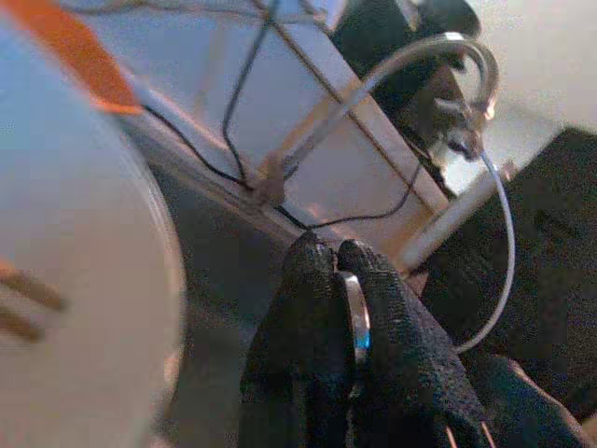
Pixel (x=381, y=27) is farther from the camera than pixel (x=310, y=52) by 10.0 centimeters.
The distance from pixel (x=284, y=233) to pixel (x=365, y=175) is 18.9 centimeters.
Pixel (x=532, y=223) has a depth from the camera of 56.6 centimeters.
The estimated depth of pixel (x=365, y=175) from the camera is 64.4 centimeters.
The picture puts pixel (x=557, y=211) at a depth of 55.0 centimeters.
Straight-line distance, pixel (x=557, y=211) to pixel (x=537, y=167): 8.2 centimeters.
